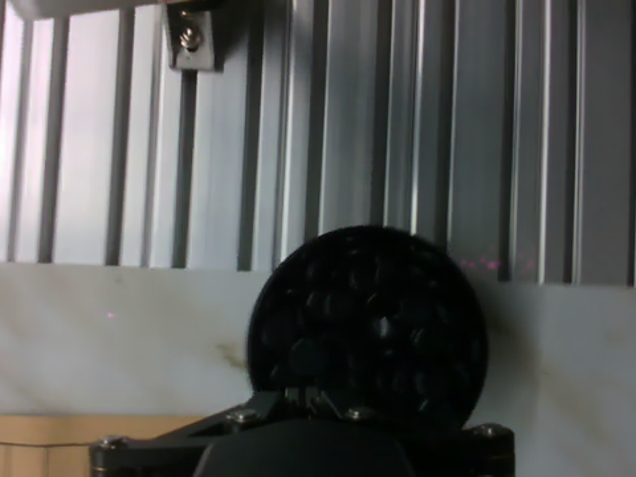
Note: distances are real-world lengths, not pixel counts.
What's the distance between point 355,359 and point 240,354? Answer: Looks like 7.6 centimeters.
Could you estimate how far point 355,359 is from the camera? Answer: 32.6 centimeters, roughly.
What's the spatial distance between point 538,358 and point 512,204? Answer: Estimated: 9.5 centimeters.
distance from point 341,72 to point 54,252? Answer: About 20.6 centimeters apart.
